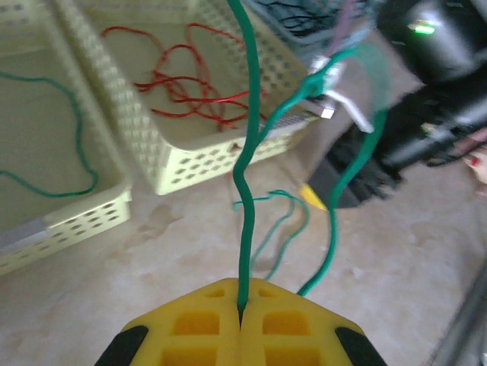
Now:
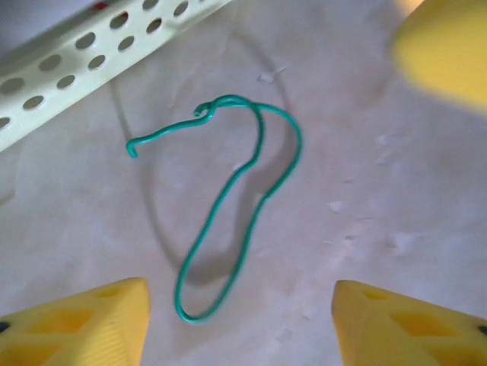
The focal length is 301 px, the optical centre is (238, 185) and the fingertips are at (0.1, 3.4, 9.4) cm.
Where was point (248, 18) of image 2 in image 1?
[286, 162]
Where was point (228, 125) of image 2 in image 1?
[276, 204]
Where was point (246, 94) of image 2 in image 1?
[287, 191]
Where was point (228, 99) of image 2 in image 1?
[280, 191]
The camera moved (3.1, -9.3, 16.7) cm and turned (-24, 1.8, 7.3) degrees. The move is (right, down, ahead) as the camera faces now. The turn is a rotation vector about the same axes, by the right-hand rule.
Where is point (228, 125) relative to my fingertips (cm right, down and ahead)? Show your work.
Same point in image 1: (276, 204)
Lens distortion: small
Corrected for the turn = (276, 204) rotated by (24, -1.8, -7.3) degrees = (262, 69)
Parallax in y = 69 − 125 = -56 px
Pixels from centre = 69 − 185 = -116 px
Depth = (focal length × move down − pixels from centre × move ahead) ÷ parallax = (301 × (-9.3) − (-116) × 16.7) ÷ (-56) = (-2799.3 − (-1937.2)) ÷ (-56) = -862.1 ÷ (-56) = 15.4 cm
Right of the camera = (x − centre x) × depth ÷ focal length = (228 − 238) × 15.4 ÷ 301 = -0.5 cm
Down from the camera = (y − centre y) × depth ÷ focal length = (125 − 185) × 15.4 ÷ 301 = -3.1 cm
Offset = (right, down, depth) − fingertips = (-0.5, -3.1, 15.4) − (0.1, 3.4, 9.4) = (-0.6, -6.5, 6.0) cm
If I closed now, would that point be between the fingertips? no
